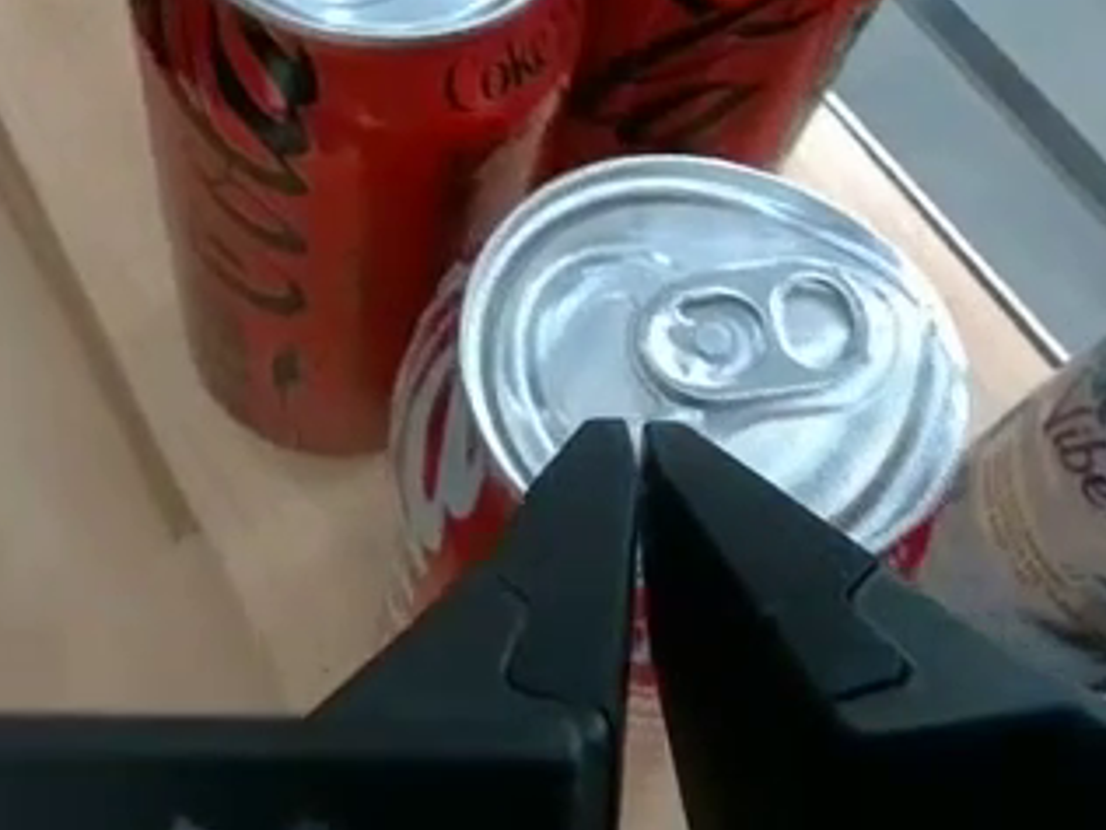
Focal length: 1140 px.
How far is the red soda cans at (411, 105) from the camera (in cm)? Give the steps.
Physical span ≈ 5.6 cm
Opposite edges: (148, 105), (554, 105)
Span in pixels = 554 − 148 = 406 px
Depth = focal length × physical span ÷ span in pixels = 1140 × 5.6 ÷ 406 = 15.7 cm
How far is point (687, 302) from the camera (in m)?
0.121
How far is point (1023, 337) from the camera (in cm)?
28.8
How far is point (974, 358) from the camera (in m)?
0.278
